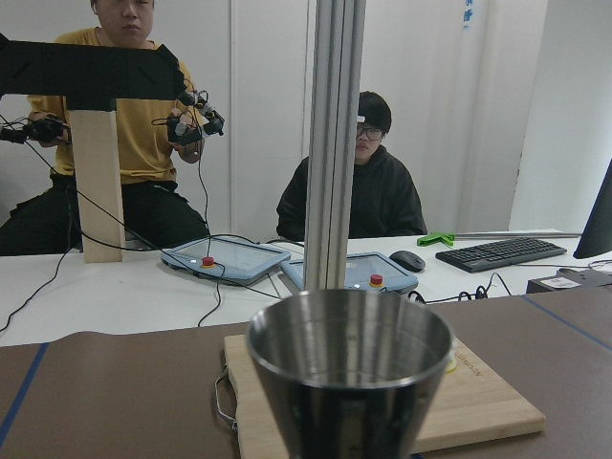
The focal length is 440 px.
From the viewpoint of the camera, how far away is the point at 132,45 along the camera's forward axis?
135.8 cm

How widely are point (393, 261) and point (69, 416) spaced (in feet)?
3.052

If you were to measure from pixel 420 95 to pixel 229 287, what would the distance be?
2165 millimetres

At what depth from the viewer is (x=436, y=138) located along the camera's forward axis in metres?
2.822

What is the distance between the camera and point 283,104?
2517 millimetres

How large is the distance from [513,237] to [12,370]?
4.860 ft

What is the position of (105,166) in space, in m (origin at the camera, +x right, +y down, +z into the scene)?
(-0.511, -0.166, 1.131)

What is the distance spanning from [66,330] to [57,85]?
22.92 inches

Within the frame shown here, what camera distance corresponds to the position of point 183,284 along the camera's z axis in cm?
107.8

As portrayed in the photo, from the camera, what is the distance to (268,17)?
2.361m

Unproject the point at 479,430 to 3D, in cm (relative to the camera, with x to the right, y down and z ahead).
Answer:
(18.0, 20.7, 46.2)

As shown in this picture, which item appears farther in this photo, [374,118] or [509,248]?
[374,118]

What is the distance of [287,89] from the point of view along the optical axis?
98.36 inches

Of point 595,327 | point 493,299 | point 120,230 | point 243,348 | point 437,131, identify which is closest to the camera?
point 243,348

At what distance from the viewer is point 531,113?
7.295 feet

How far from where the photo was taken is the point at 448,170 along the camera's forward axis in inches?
107.69

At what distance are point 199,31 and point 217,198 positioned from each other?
34.70 inches

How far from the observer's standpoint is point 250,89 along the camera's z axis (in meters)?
2.432

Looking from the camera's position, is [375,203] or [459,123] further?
[459,123]

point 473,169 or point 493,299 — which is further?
point 473,169

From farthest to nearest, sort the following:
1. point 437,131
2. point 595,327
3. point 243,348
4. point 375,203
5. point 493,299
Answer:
point 437,131 → point 375,203 → point 493,299 → point 595,327 → point 243,348

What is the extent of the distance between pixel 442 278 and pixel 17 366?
0.957 metres

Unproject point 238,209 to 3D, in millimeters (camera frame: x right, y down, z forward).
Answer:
(-398, -130, 2605)
